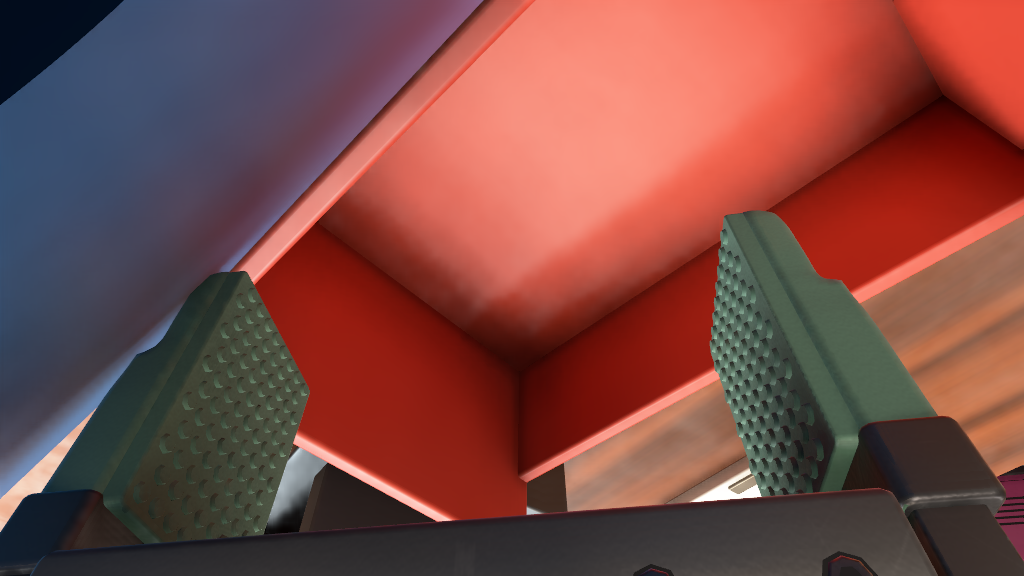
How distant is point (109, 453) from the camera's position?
89 millimetres

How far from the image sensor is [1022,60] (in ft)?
0.55

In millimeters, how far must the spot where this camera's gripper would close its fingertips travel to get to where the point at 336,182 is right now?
59

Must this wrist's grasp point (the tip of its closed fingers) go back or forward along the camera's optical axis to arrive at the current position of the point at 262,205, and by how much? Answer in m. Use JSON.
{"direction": "back", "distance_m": 0.038}

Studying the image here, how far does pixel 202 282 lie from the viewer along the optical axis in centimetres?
12.1

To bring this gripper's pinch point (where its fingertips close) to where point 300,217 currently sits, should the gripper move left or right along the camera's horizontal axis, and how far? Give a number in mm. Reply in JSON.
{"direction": "left", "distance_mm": 53}

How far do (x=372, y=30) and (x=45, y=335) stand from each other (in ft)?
0.11

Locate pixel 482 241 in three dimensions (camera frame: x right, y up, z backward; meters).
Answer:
(-0.015, 0.023, -0.304)

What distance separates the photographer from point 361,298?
0.957 feet

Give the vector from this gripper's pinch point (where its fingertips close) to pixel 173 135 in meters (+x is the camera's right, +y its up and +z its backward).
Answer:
(-0.011, 0.012, 0.103)

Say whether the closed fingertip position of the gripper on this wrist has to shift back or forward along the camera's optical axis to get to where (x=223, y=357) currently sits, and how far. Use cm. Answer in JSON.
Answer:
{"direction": "back", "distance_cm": 2.1}

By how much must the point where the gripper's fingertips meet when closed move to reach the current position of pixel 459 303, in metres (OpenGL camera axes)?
(-0.024, -0.003, -0.198)

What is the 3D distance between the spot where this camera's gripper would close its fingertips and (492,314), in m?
0.20

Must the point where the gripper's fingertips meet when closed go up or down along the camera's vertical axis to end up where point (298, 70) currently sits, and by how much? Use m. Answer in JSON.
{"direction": "up", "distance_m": 0.019}

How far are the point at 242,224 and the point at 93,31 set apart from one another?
3.21 inches

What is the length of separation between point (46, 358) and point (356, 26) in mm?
36

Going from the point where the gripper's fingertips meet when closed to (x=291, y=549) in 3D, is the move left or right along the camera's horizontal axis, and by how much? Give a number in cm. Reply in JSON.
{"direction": "left", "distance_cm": 2.0}

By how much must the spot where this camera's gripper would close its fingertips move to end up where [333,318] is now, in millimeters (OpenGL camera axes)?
(-75, -8, -139)

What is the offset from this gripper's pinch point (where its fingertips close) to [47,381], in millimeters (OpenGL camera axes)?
(-40, -4, 73)

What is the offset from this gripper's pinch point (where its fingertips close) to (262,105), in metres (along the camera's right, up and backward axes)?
(-0.011, 0.017, 0.093)
